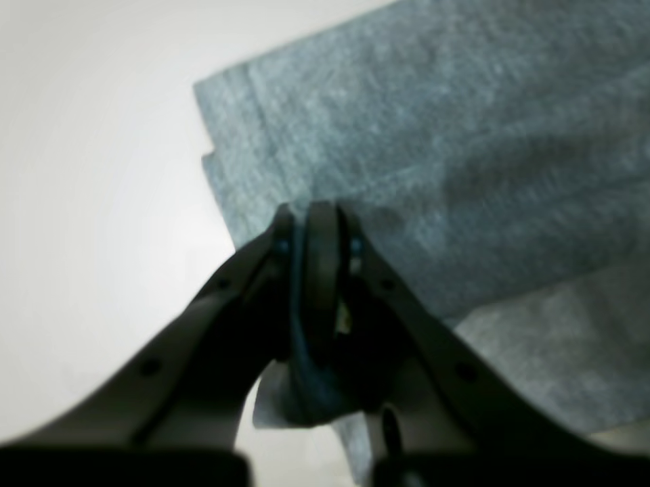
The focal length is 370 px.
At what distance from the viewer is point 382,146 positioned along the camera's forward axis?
147mm

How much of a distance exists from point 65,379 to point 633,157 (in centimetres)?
27.7

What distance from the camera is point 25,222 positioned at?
0.548 feet

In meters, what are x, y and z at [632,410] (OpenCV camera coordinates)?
(0.126, 0.069, 0.152)

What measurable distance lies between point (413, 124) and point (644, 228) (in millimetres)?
91

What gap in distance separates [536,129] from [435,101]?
1.49 inches

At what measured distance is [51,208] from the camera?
165 mm

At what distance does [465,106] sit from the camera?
14.4 centimetres

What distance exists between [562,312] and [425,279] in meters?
0.06

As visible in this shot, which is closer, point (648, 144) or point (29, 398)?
point (648, 144)

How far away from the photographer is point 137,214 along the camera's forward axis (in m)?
0.17

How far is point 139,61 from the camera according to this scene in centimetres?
14.7

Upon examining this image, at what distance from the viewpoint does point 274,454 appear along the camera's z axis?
201 millimetres

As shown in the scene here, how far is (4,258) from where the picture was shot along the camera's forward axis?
6.81 inches

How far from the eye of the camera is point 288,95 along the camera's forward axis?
147 mm

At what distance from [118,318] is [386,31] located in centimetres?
17.7

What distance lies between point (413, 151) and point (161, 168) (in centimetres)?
10.6

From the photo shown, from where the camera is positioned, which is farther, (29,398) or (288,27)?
(29,398)

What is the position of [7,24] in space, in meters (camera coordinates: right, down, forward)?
(-0.128, -0.089, 0.144)

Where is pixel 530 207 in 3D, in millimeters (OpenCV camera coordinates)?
(75, -13, 136)
